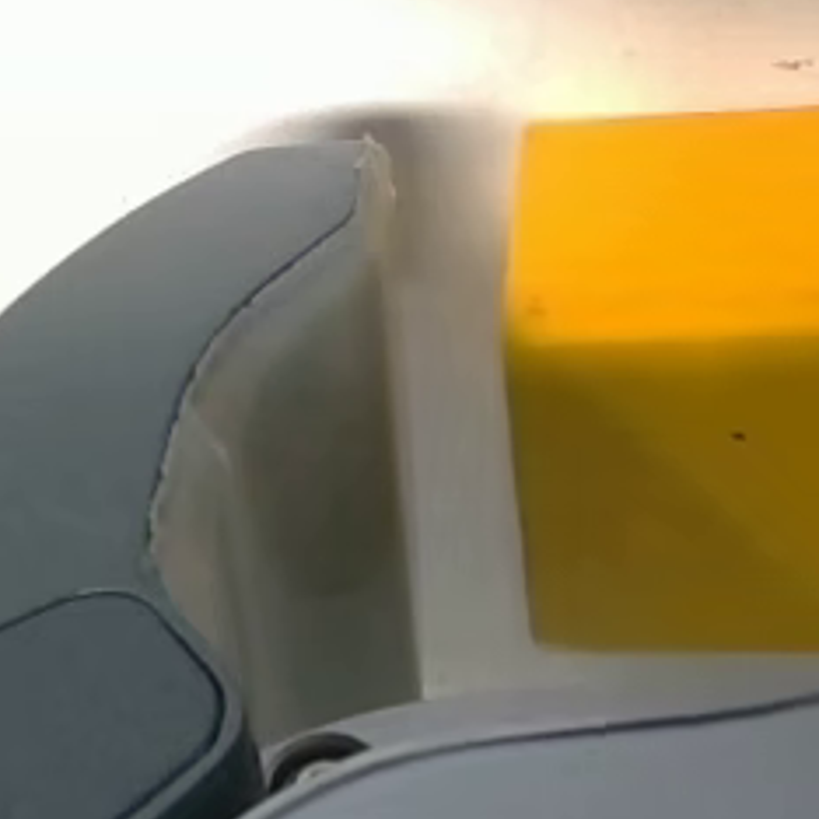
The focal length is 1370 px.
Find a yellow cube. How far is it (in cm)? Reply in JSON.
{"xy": [743, 295], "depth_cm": 11.4}
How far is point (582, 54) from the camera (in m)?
0.144
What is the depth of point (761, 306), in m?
0.113
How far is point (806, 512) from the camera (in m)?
0.118
